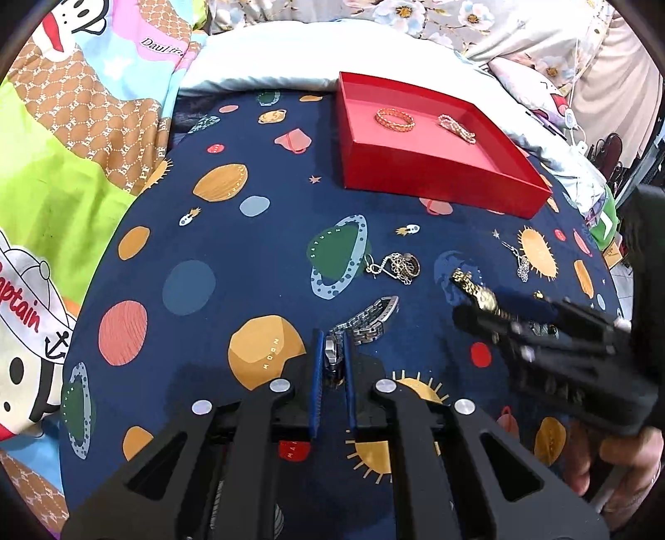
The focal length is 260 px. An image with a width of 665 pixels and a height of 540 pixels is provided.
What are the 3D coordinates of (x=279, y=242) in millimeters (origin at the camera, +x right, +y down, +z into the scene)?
(-38, -20, 181)

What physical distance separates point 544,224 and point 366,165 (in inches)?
10.26

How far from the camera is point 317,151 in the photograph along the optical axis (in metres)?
0.246

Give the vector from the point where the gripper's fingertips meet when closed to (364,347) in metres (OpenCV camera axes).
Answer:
(0.020, 0.012, 0.019)

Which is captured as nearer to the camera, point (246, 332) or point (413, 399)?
point (413, 399)

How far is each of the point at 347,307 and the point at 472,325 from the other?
8.1 cm

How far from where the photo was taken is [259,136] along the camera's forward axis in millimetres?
256

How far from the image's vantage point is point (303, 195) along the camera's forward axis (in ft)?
0.683

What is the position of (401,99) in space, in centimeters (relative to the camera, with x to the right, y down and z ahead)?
(11.0, -27.4, 33.6)

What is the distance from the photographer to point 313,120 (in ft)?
0.938

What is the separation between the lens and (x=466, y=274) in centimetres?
18.8

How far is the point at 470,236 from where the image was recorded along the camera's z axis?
21.0cm

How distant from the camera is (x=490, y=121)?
11.58 inches

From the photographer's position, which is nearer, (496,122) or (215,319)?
(215,319)

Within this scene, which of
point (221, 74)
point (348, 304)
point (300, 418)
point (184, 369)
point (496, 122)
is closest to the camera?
point (300, 418)

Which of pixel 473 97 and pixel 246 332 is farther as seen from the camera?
pixel 473 97

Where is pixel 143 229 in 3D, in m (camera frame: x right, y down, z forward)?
(-0.161, -0.034, 0.172)

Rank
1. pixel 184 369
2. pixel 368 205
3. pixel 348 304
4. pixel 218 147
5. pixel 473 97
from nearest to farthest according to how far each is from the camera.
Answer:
1. pixel 184 369
2. pixel 348 304
3. pixel 368 205
4. pixel 218 147
5. pixel 473 97

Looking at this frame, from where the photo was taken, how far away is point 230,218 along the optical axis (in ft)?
0.616

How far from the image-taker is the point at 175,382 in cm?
12.0

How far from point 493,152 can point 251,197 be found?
0.346 meters

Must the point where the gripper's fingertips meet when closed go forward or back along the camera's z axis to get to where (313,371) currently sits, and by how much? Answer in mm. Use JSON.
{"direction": "back", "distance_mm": 49}

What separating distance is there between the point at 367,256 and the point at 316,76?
320 millimetres

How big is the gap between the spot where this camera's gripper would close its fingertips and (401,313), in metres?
0.058

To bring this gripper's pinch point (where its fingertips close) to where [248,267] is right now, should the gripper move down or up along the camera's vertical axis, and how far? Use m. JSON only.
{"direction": "up", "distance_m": 0.036}

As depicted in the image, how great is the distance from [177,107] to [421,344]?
0.506 meters

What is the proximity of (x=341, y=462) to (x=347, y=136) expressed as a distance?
0.799 feet
